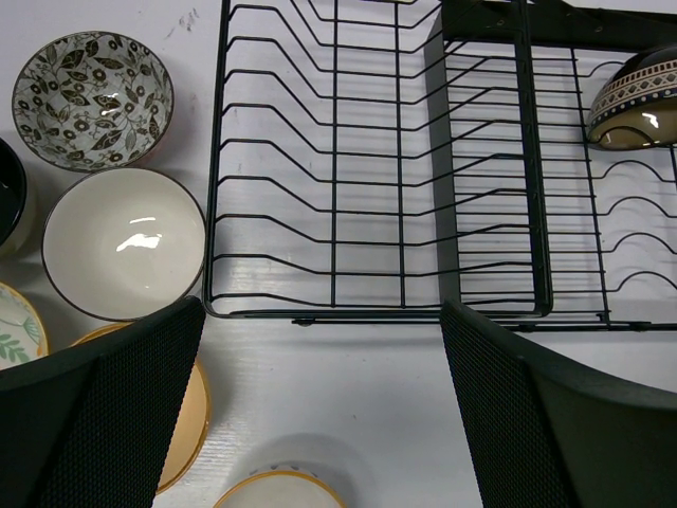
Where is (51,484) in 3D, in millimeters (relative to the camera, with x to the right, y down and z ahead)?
(-52, 41, 74)

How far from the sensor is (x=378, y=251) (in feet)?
1.227

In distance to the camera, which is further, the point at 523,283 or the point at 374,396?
the point at 523,283

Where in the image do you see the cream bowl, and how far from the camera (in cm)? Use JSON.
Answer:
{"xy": [124, 241], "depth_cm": 35.1}

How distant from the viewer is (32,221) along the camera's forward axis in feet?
1.041

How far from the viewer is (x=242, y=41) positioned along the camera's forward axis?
15.74 inches

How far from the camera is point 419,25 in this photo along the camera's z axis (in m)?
0.419

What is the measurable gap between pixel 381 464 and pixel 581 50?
1.467 feet

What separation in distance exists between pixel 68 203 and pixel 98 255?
52 millimetres

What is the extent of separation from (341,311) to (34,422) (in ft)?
0.621

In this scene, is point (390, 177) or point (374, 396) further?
point (390, 177)

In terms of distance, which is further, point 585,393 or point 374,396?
point 374,396

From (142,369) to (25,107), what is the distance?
32.0 centimetres

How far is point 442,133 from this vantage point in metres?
0.363

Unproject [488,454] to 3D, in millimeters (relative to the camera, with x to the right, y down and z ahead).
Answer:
(38, 50, 104)

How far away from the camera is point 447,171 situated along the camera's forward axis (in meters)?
0.354

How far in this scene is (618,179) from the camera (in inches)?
15.94

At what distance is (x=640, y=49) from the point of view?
411 mm
